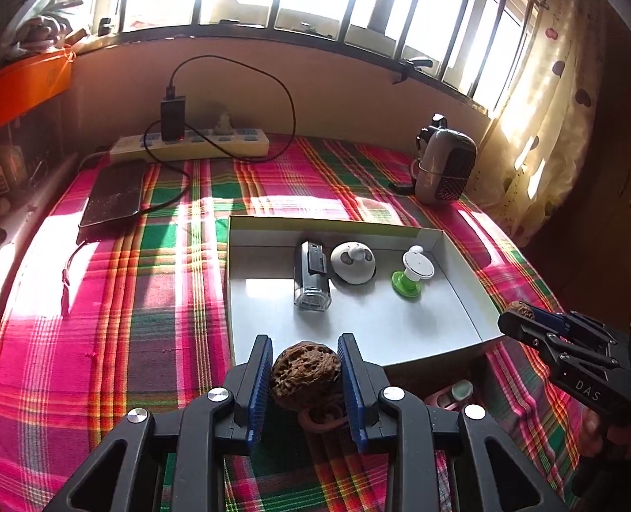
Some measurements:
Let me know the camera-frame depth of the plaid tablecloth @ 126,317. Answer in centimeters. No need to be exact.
around 17 cm
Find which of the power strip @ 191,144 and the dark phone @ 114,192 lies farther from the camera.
the power strip
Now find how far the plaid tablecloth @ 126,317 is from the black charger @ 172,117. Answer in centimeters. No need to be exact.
around 31 cm
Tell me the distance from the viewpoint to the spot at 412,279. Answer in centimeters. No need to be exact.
around 25 cm
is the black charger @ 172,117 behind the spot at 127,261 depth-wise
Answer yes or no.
yes
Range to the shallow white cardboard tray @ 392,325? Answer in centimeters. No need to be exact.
around 22 cm
